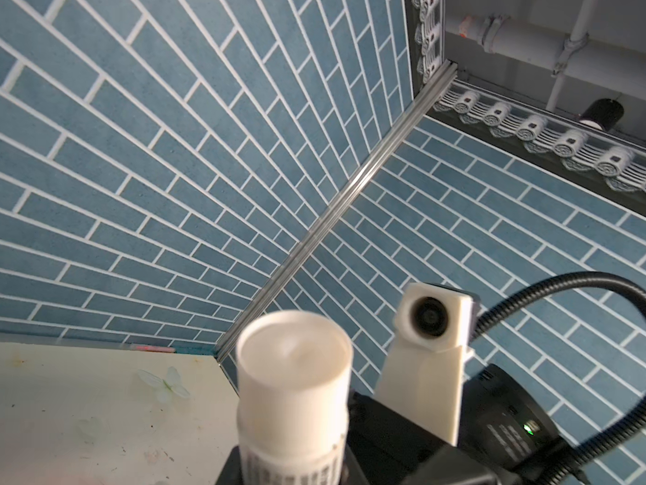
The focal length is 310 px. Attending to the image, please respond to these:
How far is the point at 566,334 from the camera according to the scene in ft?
2.026

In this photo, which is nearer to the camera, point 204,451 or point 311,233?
point 204,451

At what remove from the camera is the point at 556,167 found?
71.8 cm

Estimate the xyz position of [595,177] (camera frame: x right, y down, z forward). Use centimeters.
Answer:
(52.2, -11.2, 68.7)

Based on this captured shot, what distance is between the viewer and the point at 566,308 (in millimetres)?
631

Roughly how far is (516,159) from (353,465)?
0.816 meters

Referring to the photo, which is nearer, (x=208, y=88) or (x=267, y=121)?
(x=208, y=88)

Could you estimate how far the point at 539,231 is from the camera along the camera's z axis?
689 mm

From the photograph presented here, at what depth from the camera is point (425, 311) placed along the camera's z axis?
183 millimetres

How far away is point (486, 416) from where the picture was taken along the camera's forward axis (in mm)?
216

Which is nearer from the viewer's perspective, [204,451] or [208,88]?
[208,88]

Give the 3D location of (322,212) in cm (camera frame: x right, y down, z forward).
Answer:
(-0.9, -6.9, 85.0)

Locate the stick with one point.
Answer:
(293,383)

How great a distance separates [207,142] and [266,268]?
377 mm

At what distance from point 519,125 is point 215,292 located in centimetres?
77.8

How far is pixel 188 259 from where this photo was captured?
60.4cm

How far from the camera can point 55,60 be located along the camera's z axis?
33.1cm

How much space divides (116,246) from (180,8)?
1.091ft
